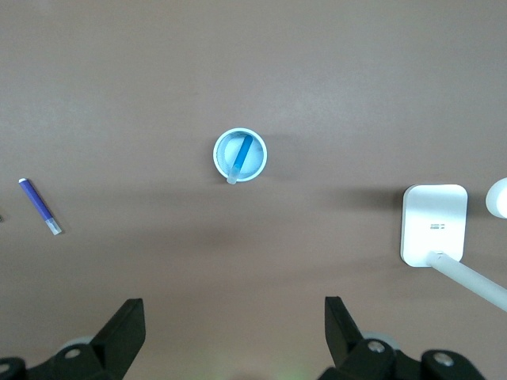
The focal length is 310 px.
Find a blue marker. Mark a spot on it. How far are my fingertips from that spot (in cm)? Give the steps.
Where the fingertips would meet: pixel (235, 302), depth ≈ 16.4 cm
Blue marker: pixel (25, 184), depth ≈ 62.2 cm
Ahead = object depth - fingertip depth = 62.2 - 16.4 = 45.8 cm
Right of the fingertips ≈ -46.0 cm
Down from the fingertips ≈ -7.5 cm
Total distance = √(ahead² + right² + down²) = √(45.8² + (-46.0)² + (-7.5)²) = 65.3 cm
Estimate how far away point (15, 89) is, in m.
0.604
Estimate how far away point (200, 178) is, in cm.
62.1
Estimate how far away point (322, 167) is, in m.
0.610
